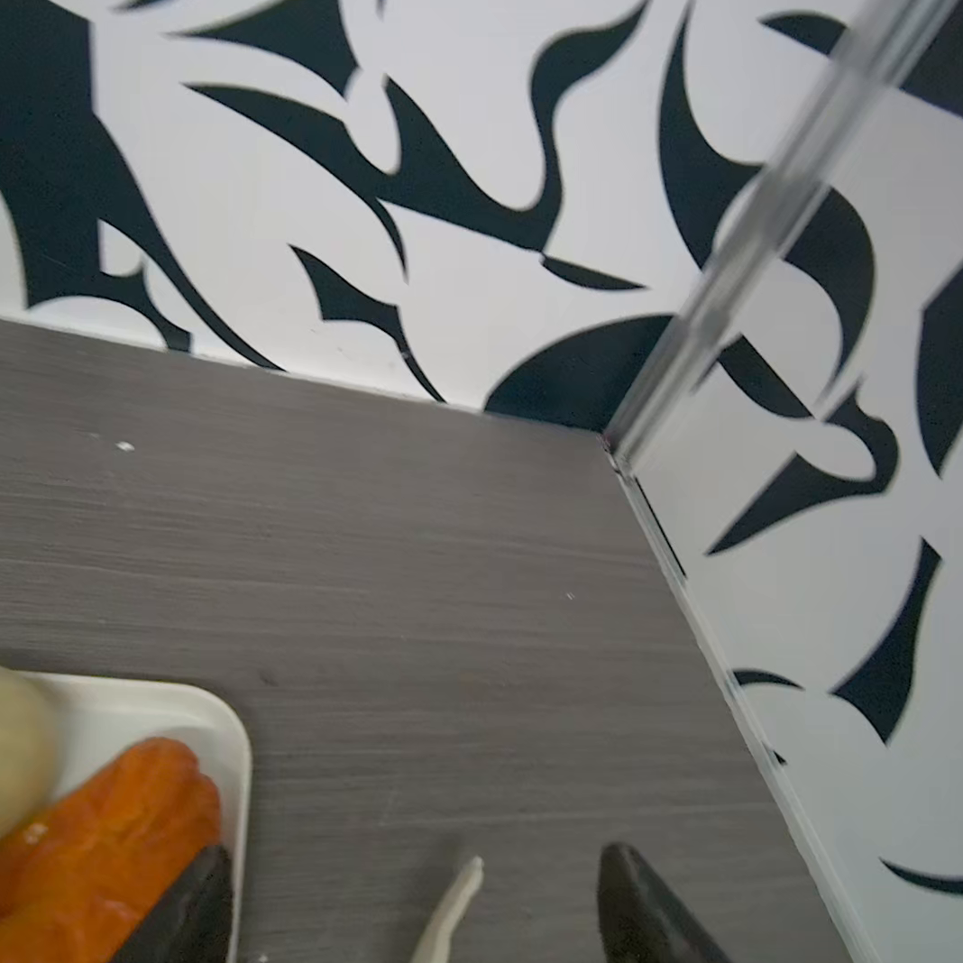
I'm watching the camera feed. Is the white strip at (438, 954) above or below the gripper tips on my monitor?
The white strip at (438, 954) appears below the gripper tips in the photo.
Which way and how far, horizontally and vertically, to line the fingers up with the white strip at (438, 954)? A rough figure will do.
Getting the TCP in line with the white strip at (438, 954) takes 1 cm to the right and 15 cm down.
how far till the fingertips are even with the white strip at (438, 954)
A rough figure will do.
In the gripper's forward direction, the gap from the tips to the white strip at (438, 954) measures 8 cm.
